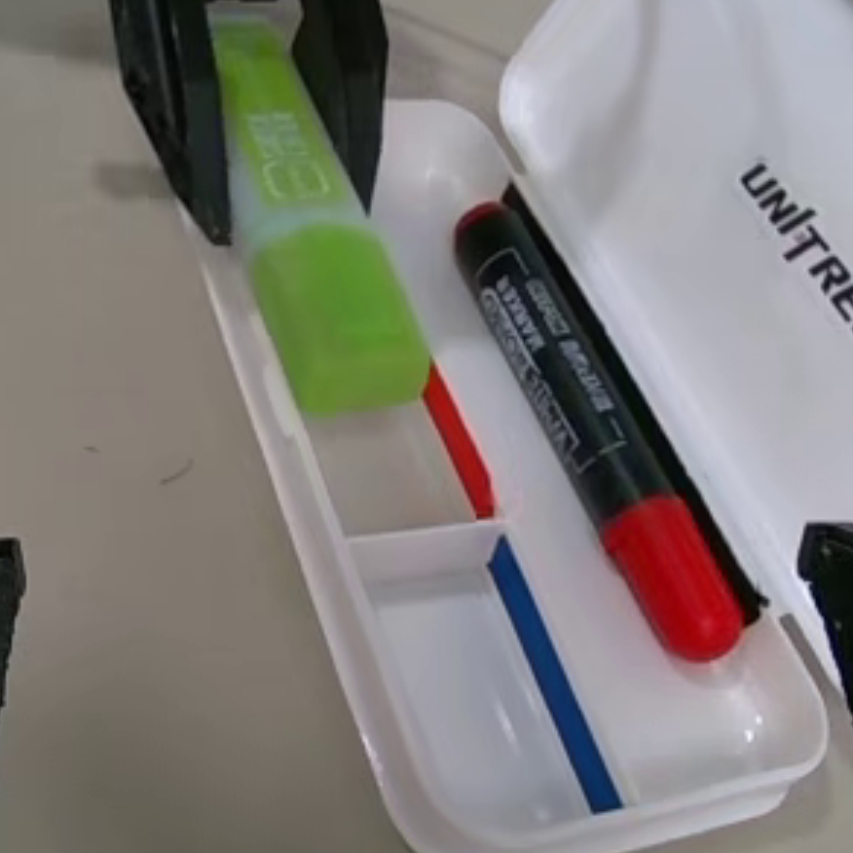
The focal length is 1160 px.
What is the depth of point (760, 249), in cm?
25.1
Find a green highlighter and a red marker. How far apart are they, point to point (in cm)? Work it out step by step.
Green highlighter: pixel (331, 302), depth ≈ 21.8 cm
Red marker: pixel (649, 533), depth ≈ 23.9 cm
Difference across the image ≈ 8.0 cm
Depth difference = 23.9 − 21.8 = 2.1 cm
Distance = √(difference across the image² + depth difference²) = √(8.0² + 2.1²) = 8.3 cm
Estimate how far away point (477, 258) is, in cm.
28.4
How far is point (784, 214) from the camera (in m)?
0.246
